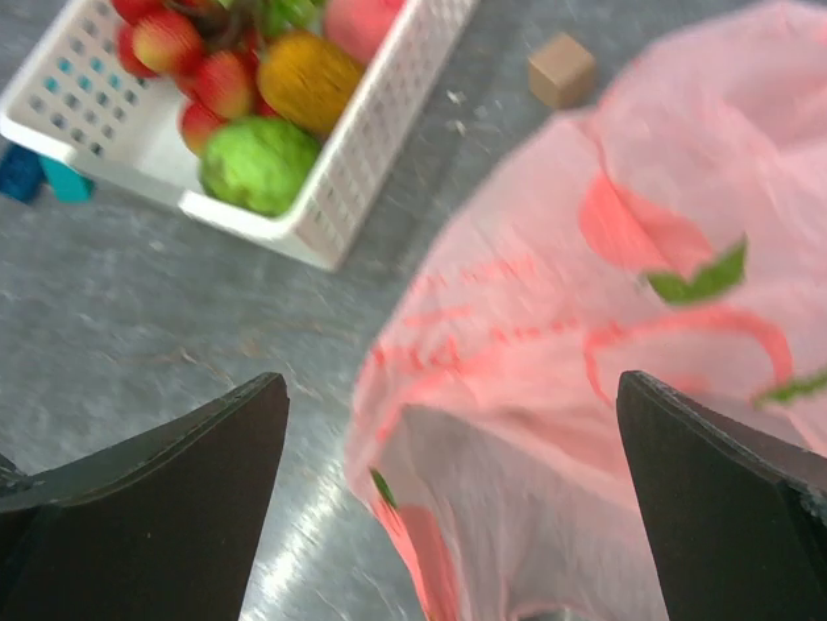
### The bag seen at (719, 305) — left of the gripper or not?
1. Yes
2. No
2.

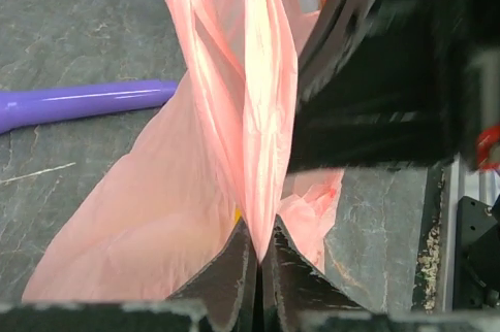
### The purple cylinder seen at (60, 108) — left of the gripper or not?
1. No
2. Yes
2.

